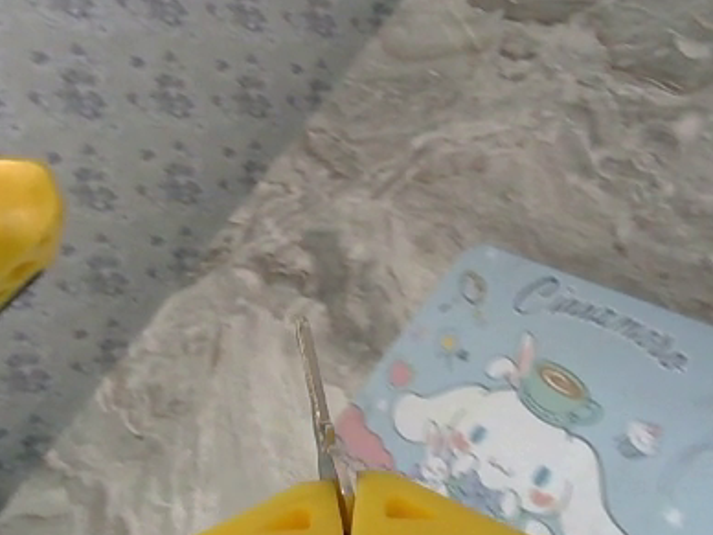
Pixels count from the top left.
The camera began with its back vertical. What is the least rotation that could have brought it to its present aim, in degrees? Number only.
39
